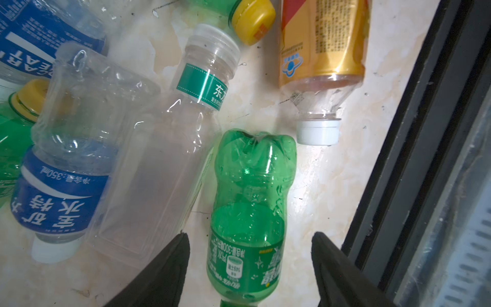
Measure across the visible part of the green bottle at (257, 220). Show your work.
Physical span ≈ 5.4 cm
Edge pixels: (211, 215), (286, 224)
Apparent span = √((286 − 211)² + (224 − 215)²) = 76 px
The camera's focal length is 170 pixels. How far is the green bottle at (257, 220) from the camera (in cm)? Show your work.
Distance = focal length × physical span ÷ apparent span = 170 × 5.4 ÷ 76 = 12.1 cm
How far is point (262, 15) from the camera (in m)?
0.11
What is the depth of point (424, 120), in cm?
15.4
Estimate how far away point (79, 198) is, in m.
0.12
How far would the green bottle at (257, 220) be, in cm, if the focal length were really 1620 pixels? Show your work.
Distance = focal length × physical span ÷ apparent span = 1620 × 5.4 ÷ 76 = 115.1 cm
